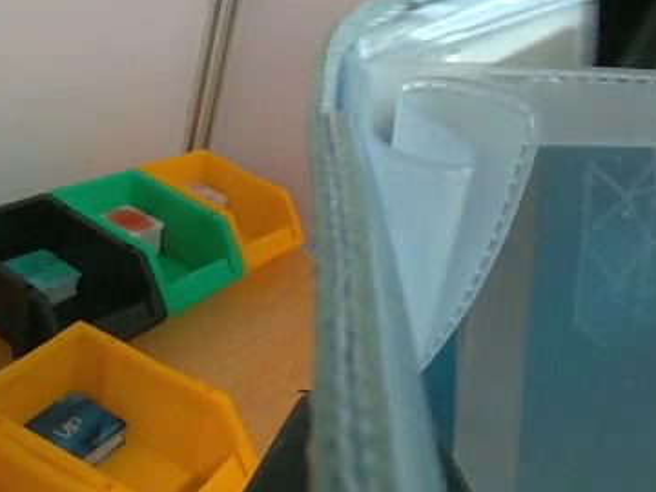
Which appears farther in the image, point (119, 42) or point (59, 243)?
point (119, 42)

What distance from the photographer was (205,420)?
0.547 meters

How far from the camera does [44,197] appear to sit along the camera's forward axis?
0.722 metres

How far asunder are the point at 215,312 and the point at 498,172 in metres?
0.679

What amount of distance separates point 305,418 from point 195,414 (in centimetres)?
48.7

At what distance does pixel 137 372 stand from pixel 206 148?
0.508 meters

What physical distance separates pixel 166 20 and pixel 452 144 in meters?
0.829

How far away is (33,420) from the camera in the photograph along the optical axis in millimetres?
551

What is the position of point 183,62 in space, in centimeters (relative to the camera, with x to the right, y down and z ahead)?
(-18.8, -23.9, 91.6)

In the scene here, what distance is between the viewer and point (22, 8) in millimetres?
687

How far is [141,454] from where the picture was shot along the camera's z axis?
1.887ft

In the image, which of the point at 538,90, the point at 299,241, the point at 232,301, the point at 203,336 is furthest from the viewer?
the point at 299,241

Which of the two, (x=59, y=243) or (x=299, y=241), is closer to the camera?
(x=59, y=243)

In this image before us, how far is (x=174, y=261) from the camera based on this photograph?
32.28 inches

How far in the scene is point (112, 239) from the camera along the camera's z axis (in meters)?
0.691

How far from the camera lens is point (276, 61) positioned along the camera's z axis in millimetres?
909

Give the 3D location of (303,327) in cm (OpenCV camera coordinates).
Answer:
(-2.6, 8.5, 77.9)

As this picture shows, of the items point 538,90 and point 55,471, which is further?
point 55,471

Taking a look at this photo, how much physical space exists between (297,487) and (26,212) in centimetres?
70.8

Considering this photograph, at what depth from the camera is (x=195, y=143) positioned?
100.0 cm

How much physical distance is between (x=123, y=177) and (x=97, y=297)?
6.25 inches

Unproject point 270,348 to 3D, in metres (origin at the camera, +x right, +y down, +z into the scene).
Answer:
(-0.057, 0.102, 0.731)

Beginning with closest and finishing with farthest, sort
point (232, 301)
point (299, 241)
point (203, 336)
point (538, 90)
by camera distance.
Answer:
1. point (538, 90)
2. point (203, 336)
3. point (232, 301)
4. point (299, 241)
